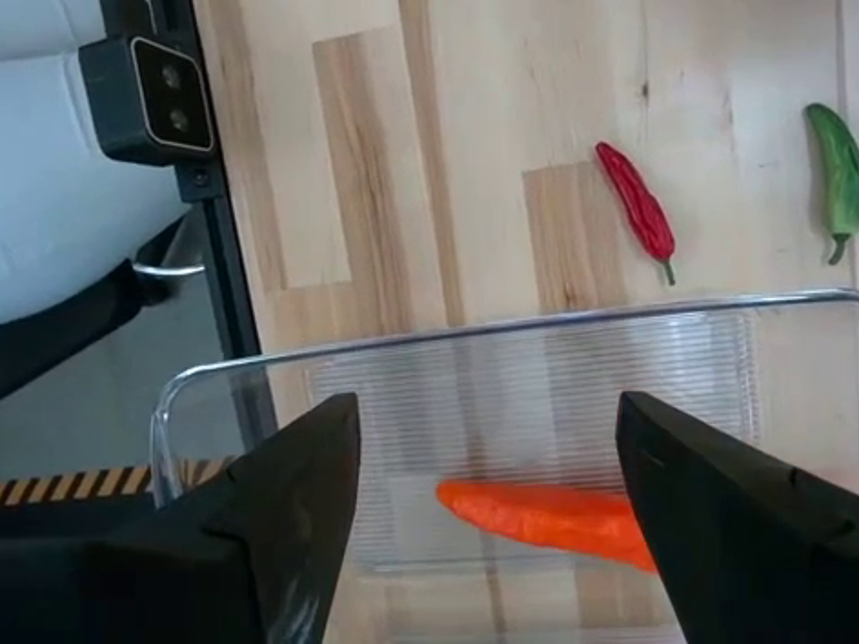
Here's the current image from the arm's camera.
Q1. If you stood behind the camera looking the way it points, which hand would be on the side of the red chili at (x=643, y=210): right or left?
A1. right

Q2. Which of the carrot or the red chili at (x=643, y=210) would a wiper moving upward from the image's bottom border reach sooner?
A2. the carrot

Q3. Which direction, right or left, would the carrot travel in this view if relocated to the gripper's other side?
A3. left

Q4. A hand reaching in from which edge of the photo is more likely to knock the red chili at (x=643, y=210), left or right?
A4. right

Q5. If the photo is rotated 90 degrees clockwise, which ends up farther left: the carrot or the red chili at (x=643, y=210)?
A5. the carrot

